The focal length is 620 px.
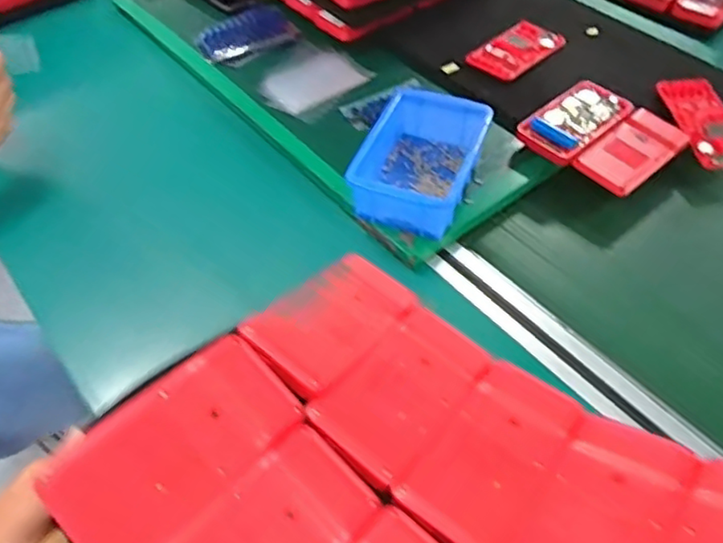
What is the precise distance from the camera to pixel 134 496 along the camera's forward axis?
282mm

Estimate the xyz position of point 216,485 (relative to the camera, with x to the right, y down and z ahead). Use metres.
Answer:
(-0.070, 0.103, 0.298)

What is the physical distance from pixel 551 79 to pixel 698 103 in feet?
0.507

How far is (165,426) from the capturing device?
0.302 metres

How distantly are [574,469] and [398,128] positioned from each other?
1.364 feet

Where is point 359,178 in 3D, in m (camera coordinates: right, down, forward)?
(-0.002, -0.082, 0.543)

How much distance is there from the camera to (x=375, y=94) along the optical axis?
69.5 cm

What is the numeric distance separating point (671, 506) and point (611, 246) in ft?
1.057

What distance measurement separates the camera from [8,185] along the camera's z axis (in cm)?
63.2

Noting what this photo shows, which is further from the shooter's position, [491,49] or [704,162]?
[491,49]

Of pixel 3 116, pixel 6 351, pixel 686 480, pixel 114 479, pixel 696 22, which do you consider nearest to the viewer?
pixel 114 479

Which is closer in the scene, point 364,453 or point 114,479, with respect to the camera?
point 114,479

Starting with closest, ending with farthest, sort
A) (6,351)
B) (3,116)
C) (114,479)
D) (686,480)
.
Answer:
(114,479), (686,480), (3,116), (6,351)

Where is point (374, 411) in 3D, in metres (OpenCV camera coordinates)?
(0.007, 0.079, 0.349)

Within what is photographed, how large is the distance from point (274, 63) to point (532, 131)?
12.35 inches

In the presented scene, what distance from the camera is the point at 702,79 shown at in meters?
0.671

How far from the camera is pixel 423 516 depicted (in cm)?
31.2

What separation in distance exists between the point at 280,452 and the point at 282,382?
0.038 metres

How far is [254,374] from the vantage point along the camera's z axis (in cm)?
33.0

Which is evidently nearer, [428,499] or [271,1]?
[428,499]

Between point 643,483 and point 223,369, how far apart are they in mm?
225

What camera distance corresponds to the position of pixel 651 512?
0.992 ft

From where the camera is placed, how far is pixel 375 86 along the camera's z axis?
0.699 meters
